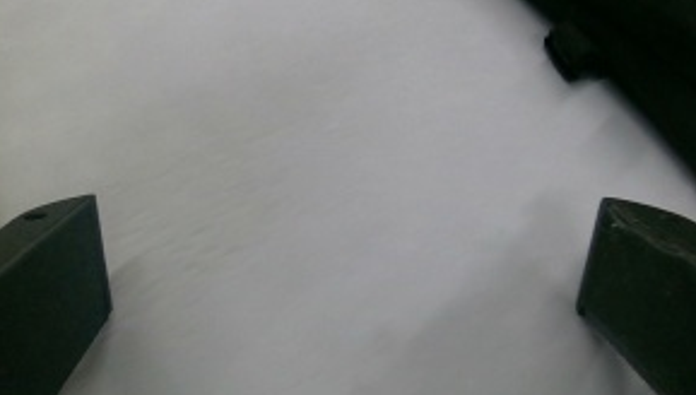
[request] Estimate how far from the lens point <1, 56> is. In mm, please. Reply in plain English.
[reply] Close to 124 mm.
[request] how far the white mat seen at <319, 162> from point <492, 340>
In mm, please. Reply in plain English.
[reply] About 50 mm.
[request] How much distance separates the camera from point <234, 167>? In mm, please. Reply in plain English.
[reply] Somewhere near 112 mm.
